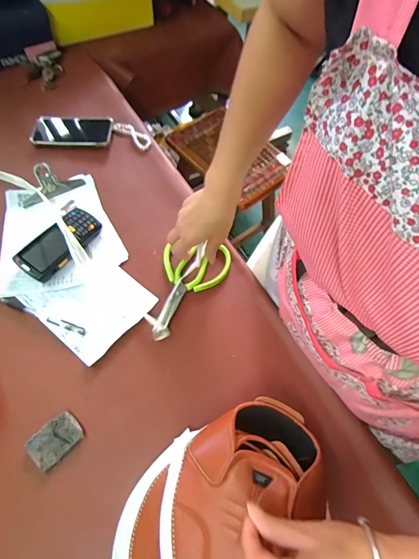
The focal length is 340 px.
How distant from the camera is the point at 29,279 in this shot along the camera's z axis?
22.61 inches

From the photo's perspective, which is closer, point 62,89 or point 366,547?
point 366,547

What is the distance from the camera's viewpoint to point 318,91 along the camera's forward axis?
0.642ft

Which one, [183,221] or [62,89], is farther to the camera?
[62,89]

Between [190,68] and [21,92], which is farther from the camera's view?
[190,68]

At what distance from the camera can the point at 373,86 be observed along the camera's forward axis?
6.65 inches

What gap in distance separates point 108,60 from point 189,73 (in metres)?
0.270

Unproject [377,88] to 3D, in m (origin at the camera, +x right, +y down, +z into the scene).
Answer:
(0.083, -0.094, 0.168)

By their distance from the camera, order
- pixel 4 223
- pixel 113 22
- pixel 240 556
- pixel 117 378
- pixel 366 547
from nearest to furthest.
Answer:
pixel 366 547 < pixel 240 556 < pixel 117 378 < pixel 4 223 < pixel 113 22

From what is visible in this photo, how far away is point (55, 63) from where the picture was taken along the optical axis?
829 millimetres

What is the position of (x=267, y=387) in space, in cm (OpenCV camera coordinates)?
(8.7, 16.4, 51.7)

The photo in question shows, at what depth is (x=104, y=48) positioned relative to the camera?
3.107ft

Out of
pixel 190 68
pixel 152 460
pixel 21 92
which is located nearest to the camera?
pixel 152 460

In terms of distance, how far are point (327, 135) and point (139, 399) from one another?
438 mm

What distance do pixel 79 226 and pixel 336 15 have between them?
518 millimetres

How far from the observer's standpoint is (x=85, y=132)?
0.822 m

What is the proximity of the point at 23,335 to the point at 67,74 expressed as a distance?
0.663 m

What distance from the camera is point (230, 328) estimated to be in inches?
22.13

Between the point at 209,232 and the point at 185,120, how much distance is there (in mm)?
1538

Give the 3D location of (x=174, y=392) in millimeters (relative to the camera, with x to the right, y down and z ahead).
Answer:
(-52, 169, 512)

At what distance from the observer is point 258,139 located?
446 mm

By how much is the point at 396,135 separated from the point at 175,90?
106.9 cm

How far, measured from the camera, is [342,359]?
0.356m
